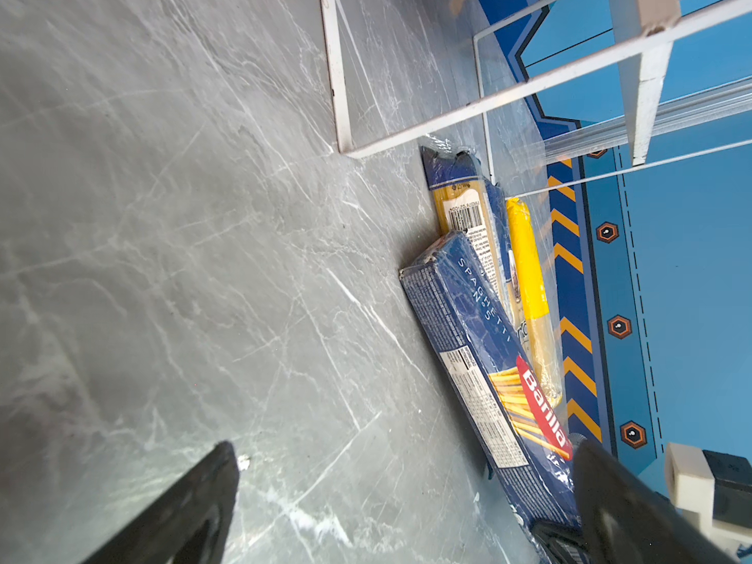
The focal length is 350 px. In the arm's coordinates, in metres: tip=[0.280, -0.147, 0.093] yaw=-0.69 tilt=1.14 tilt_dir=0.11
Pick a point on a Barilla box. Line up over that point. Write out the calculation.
Barilla box: at (455, 303)
Spot straight below the gripper: (231, 432)
Offset right in the picture ≈ 0.129 m
Offset up in the picture ≈ 0.059 m
Picture right, in the arm's axes = (cos(yaw), sin(yaw)) = (cos(-0.69), sin(-0.69)) = (0.771, -0.637)
Picture up, in the arm's axes = (-sin(yaw), cos(yaw)) = (0.637, 0.771)
Move = offset right × picture right + offset up × picture up = 0.129 × (0.771, -0.637) + 0.059 × (0.637, 0.771) = (0.137, -0.037) m
Target = tip + move = (0.280, -0.147) + (0.137, -0.037) = (0.417, -0.184) m
Distance to move = √(0.137² + (-0.037)²) = 0.142 m
Lined up before the move (within 0.02 m)? 0.142 ≥ 0.02, so no
